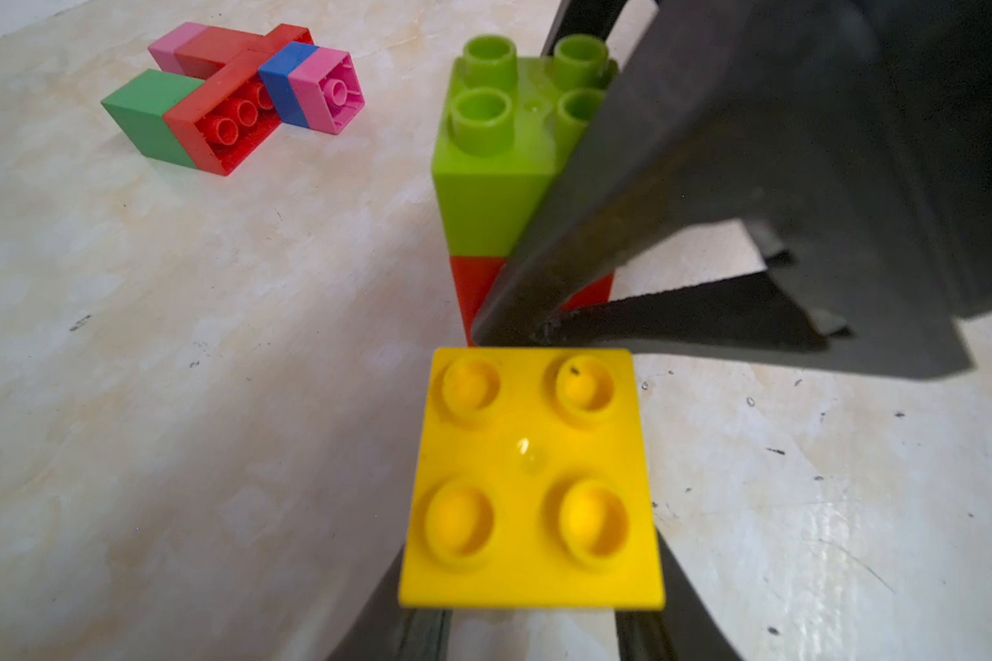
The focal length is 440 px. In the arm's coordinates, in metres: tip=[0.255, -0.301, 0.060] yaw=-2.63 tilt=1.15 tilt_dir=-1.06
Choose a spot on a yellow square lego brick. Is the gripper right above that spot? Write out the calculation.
Yellow square lego brick: at (529, 476)
Going straight down, the gripper lands at: (528, 524)
Offset right in the image ≈ 0.000 m
Offset up in the image ≈ -0.002 m
Image right, in the arm's axes = (cos(yaw), sin(yaw)) = (cos(-2.63), sin(-2.63)) = (-0.872, -0.490)
Image up, in the arm's axes = (-sin(yaw), cos(yaw)) = (0.490, -0.872)
Move = offset right × image right + offset up × image up = 0.000 × (-0.872, -0.490) + (-0.002) × (0.490, -0.872) = (-0.001, 0.002) m
New position = tip + move = (0.255, -0.301) + (-0.001, 0.002) = (0.254, -0.299) m
Length of the move = √((-0.001)² + 0.002²) = 0.002 m
Lined up (within 0.02 m)? 0.002 < 0.02, so yes
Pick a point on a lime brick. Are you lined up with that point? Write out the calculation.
Lime brick: at (500, 152)
Going straight down, the gripper lands at: (528, 524)
Offset right in the image ≈ -0.004 m
Offset up in the image ≈ 0.036 m
Image right, in the arm's axes = (cos(yaw), sin(yaw)) = (cos(-2.63), sin(-2.63)) = (-0.872, -0.490)
Image up, in the arm's axes = (-sin(yaw), cos(yaw)) = (0.490, -0.872)
Move = offset right × image right + offset up × image up = -0.004 × (-0.872, -0.490) + 0.036 × (0.490, -0.872) = (0.021, -0.029) m
New position = tip + move = (0.255, -0.301) + (0.021, -0.029) = (0.276, -0.330) m
Length of the move = √(0.021² + (-0.029)²) = 0.036 m
Lined up (within 0.02 m)? 0.036 ≥ 0.02, so no
